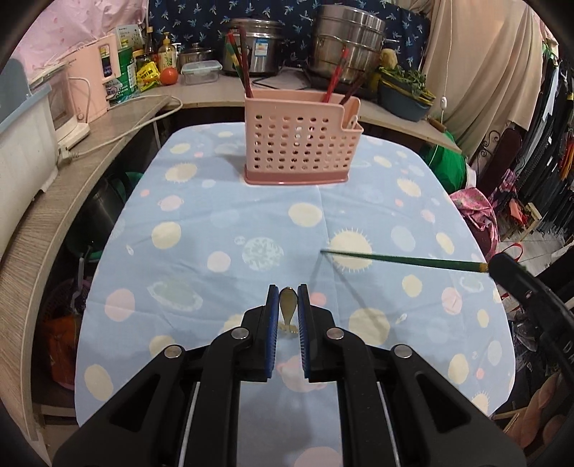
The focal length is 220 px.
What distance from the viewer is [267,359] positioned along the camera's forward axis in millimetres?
70

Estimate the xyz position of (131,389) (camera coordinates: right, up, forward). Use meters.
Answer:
(-0.049, -0.049, 0.042)

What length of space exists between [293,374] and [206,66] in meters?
0.878

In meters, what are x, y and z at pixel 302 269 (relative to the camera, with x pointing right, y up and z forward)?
(0.018, -0.045, 0.268)

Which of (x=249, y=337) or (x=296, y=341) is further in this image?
(x=296, y=341)

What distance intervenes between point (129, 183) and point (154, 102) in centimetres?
25.0

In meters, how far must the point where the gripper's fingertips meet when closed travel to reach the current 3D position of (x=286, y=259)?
0.144

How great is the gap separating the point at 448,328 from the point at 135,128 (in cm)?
63.9

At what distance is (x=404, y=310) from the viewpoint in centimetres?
24.4

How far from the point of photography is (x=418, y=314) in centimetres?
24.1

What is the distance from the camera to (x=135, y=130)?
0.328 m

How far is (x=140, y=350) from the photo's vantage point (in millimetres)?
175

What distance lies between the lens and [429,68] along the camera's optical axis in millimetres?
717

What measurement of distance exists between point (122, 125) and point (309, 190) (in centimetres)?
44.1

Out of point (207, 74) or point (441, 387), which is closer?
point (441, 387)

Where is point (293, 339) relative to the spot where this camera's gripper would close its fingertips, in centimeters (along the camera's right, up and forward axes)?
(0.6, -7.7, 8.4)

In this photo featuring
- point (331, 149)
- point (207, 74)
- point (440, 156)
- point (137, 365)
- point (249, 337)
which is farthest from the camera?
point (440, 156)

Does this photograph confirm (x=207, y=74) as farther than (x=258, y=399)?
Yes

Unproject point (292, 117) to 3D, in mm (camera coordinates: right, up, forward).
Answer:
(6, 157, 271)

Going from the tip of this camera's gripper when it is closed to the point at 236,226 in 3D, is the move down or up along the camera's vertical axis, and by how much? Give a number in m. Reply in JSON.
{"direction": "up", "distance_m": 0.044}

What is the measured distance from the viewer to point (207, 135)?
44.9 centimetres

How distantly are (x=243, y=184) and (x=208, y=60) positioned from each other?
33.73 inches

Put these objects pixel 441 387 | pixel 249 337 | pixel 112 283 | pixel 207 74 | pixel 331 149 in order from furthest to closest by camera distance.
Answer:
pixel 207 74
pixel 331 149
pixel 112 283
pixel 249 337
pixel 441 387

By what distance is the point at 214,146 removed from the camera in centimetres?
42.1

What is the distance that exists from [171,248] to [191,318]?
100 millimetres

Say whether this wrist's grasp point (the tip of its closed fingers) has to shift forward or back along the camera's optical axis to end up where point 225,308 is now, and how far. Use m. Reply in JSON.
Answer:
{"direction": "forward", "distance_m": 0.096}

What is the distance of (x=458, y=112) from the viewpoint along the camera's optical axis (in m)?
0.876
